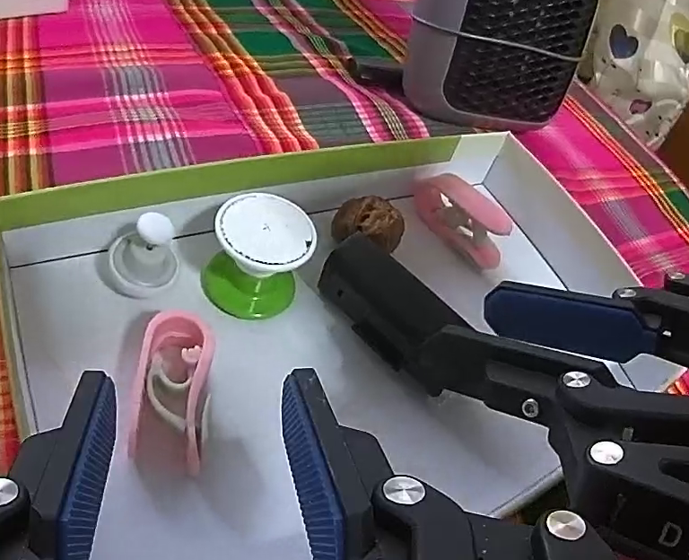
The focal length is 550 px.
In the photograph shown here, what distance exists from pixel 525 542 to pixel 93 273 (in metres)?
0.164

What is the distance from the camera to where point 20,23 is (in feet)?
0.918

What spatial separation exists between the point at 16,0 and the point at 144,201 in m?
0.227

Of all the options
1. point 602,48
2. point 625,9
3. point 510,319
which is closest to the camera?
point 510,319

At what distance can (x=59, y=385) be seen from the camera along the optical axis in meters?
0.152

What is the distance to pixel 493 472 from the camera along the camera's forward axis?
0.602 ft

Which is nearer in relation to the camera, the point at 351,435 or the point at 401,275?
the point at 351,435

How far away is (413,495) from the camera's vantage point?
0.277 feet

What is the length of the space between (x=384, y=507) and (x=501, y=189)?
228 millimetres

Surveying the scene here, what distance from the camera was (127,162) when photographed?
0.225 m

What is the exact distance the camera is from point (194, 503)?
0.146m

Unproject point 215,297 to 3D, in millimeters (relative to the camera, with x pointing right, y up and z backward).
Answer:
(-45, -6, -190)

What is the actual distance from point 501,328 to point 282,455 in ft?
0.270

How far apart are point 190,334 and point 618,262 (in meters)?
0.187

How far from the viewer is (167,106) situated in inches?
10.27

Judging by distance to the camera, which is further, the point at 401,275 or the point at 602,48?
the point at 602,48

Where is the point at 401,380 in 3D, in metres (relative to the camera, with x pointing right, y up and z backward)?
(0.021, -0.036, -0.196)

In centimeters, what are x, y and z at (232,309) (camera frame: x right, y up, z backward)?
(-3.8, -1.0, -18.9)

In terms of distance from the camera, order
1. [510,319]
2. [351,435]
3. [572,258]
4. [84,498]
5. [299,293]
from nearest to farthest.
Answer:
[84,498] < [351,435] < [510,319] < [299,293] < [572,258]

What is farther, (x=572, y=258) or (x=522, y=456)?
(x=572, y=258)

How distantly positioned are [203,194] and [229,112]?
9.5cm

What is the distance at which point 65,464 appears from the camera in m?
0.079

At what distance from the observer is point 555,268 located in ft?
0.860
